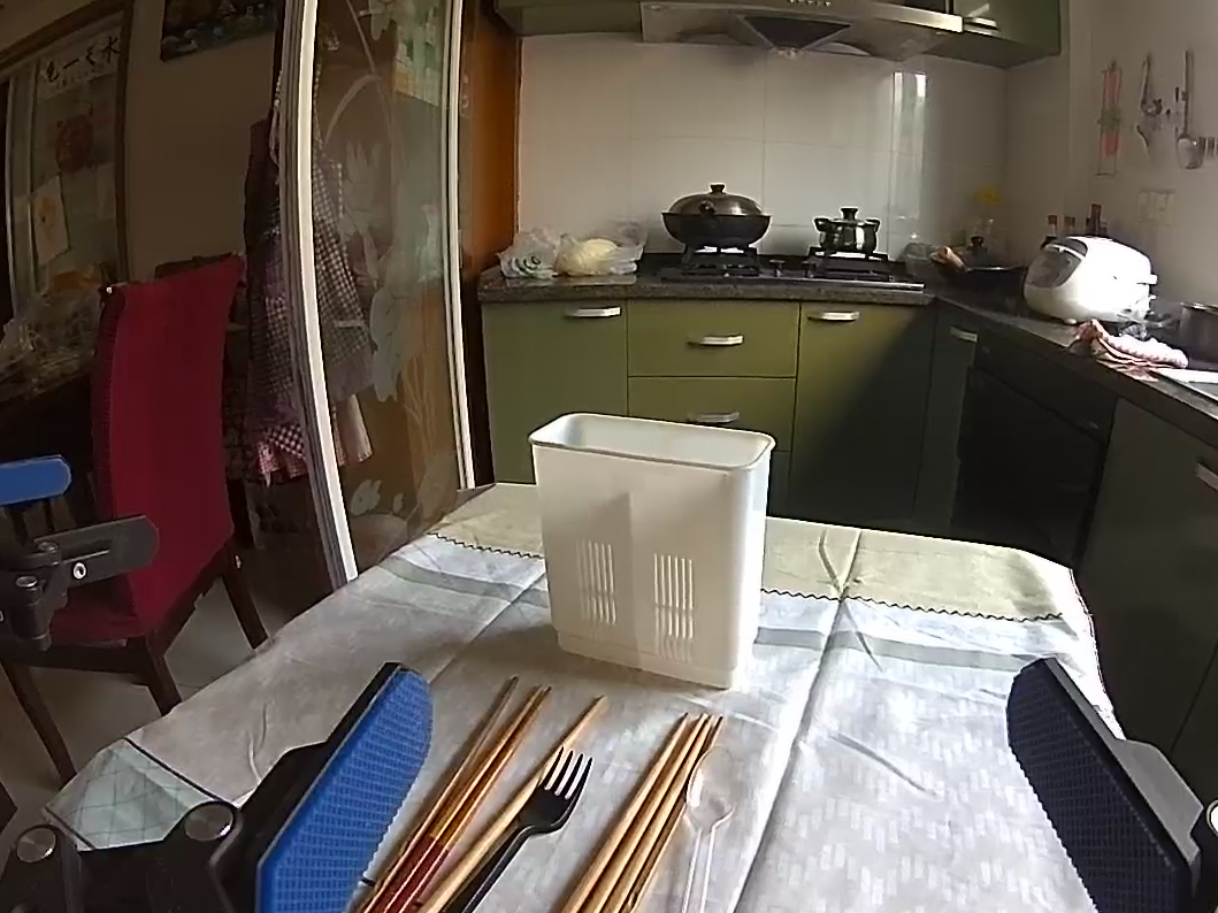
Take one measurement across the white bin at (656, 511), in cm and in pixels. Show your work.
True size ≈ 16.3 cm
Edges: (632, 664), (653, 421)
Size in the image = √((653 − 632)² + (664 − 421)²) = 244 px
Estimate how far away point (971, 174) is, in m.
2.29
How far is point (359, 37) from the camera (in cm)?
93.6
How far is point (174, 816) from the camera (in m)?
0.29
